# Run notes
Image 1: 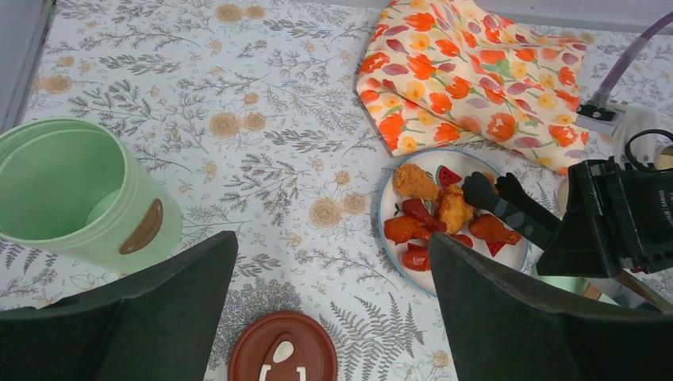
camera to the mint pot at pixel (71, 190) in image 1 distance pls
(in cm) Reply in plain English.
Somewhere near 34.7 centimetres.
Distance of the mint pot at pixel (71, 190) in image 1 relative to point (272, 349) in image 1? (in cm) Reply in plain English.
Straight line: 26.5 centimetres.
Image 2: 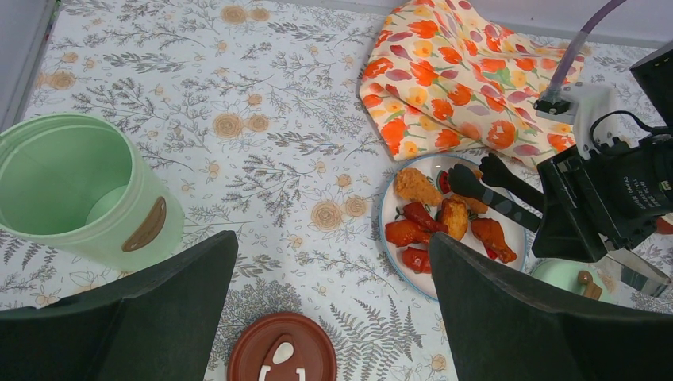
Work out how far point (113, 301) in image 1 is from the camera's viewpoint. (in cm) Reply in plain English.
About 7.3 centimetres from the camera.
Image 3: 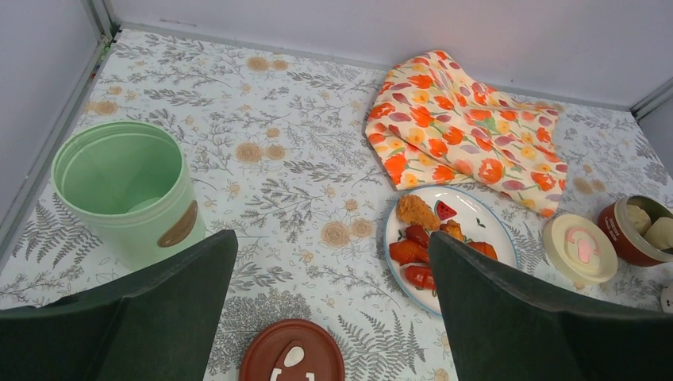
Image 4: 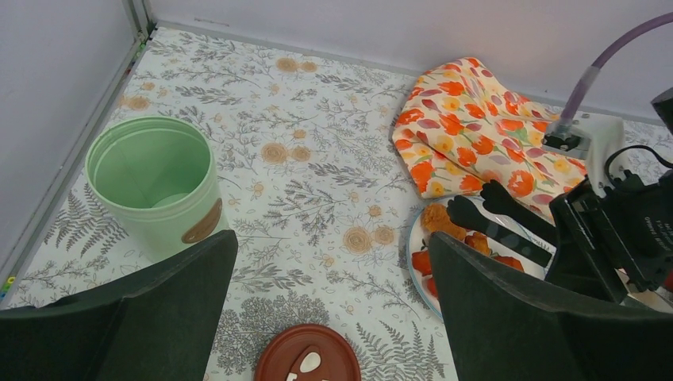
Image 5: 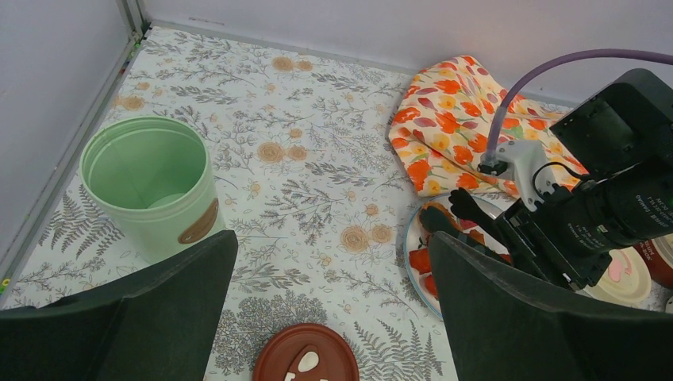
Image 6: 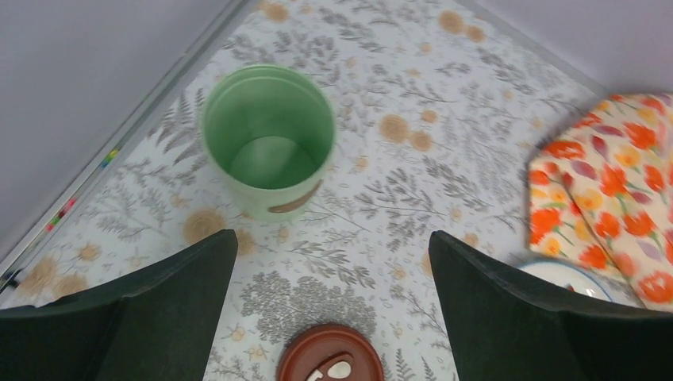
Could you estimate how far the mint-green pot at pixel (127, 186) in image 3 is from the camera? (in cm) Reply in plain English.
The camera is 39.4 centimetres from the mint-green pot at pixel (127, 186) in image 3.
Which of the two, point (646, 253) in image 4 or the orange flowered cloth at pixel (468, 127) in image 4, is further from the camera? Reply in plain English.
The orange flowered cloth at pixel (468, 127) in image 4, it's more distant.
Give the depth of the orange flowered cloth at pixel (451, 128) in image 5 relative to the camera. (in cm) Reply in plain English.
About 55.2 centimetres from the camera.
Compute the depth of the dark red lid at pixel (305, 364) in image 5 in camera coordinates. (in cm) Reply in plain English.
Around 36.2 centimetres.
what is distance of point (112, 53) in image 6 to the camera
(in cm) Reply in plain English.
Point (112, 53) in image 6 sits about 35.6 centimetres away.
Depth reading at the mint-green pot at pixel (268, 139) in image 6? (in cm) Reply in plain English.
I'd say 41.3 centimetres.
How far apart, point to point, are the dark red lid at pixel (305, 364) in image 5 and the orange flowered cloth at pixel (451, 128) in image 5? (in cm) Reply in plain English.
40.9 centimetres
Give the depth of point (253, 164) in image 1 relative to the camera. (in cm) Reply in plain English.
I'd say 44.7 centimetres.
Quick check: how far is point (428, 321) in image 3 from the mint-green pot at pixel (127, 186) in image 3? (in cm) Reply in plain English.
Close to 40.6 centimetres.
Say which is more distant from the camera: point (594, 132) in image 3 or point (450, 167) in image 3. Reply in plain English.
point (594, 132) in image 3
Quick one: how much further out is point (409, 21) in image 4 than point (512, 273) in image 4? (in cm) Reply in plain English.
51.9 centimetres behind.
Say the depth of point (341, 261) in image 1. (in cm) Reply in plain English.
Estimated at 41.9 centimetres.
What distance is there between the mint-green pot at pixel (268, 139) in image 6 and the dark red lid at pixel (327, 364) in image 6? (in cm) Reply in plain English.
~26.1 centimetres
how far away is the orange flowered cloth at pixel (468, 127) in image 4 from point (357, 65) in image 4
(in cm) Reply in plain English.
They're about 24.9 centimetres apart.
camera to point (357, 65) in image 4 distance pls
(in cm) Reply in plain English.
Maybe 65.9 centimetres.
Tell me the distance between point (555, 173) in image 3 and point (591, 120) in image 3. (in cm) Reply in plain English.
They're about 31.0 centimetres apart.
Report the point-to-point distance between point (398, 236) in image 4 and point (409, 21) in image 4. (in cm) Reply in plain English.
39.6 centimetres or so.
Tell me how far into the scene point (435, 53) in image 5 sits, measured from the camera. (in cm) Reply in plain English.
About 67.2 centimetres from the camera.
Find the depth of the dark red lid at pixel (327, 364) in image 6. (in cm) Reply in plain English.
35.4 centimetres from the camera.
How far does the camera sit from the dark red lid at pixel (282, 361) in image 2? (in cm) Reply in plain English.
Estimated at 35.3 centimetres.
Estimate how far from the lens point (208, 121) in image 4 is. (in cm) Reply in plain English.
I'd estimate 52.6 centimetres.
